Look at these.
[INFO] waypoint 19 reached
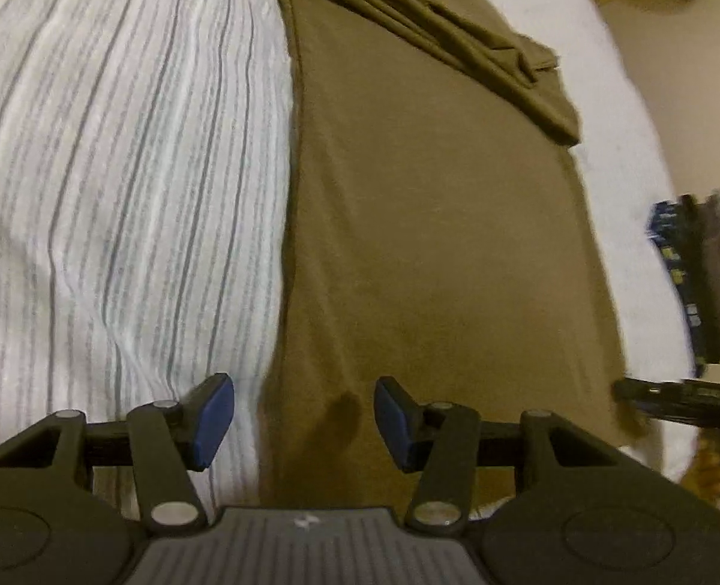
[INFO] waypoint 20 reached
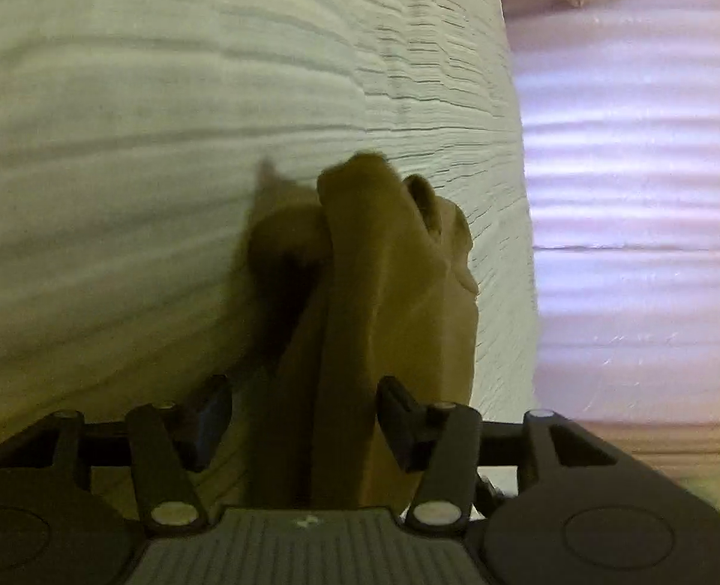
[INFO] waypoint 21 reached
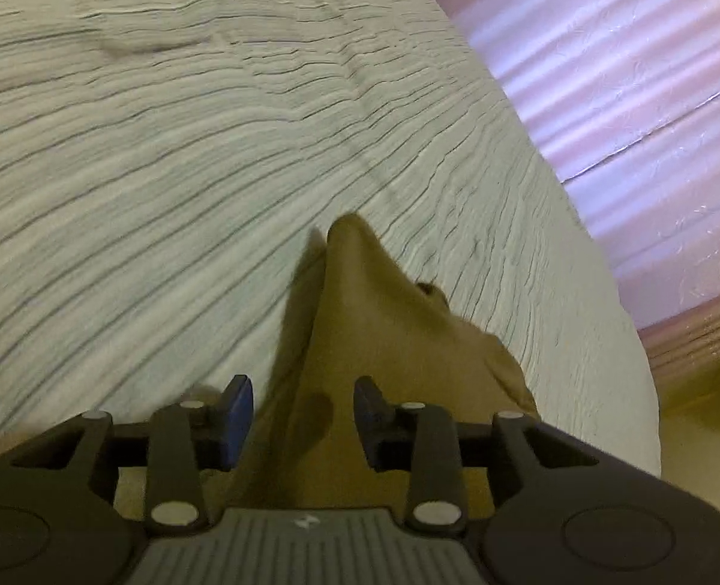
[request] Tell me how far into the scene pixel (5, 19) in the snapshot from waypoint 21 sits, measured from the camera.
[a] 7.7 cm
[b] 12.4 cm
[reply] b
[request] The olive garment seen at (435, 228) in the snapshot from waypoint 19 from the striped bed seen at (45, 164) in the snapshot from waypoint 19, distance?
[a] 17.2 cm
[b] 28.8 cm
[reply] a
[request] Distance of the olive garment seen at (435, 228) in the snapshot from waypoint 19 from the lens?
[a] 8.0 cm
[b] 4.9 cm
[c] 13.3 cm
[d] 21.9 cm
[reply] d
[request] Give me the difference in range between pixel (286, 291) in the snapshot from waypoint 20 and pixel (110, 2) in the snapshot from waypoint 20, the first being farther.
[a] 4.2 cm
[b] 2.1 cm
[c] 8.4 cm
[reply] c
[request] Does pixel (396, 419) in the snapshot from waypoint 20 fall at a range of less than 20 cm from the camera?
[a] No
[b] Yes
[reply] b
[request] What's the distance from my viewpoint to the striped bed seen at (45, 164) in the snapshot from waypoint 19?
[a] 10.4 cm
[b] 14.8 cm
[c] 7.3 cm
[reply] a
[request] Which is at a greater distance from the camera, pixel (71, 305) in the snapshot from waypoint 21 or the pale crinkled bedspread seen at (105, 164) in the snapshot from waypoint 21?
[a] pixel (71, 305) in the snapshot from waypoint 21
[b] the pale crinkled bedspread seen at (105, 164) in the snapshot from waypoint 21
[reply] b
